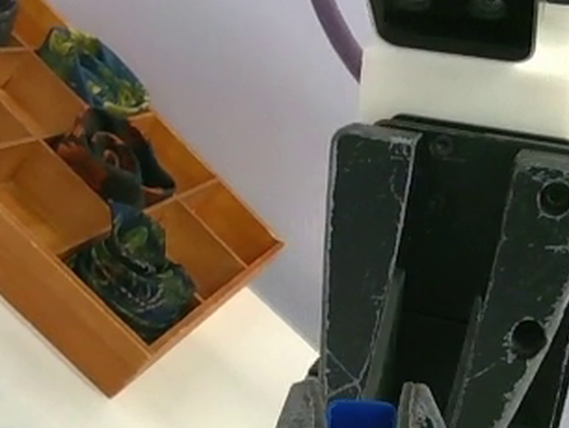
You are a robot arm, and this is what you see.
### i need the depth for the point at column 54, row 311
I'd say 0.478 metres.

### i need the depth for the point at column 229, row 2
I'd say 0.694 metres.

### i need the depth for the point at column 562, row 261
I'd say 0.161 metres.

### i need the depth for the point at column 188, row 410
I'd say 0.524 metres.

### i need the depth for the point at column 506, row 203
I'd say 0.170 metres.

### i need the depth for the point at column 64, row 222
I'd say 0.554 metres.

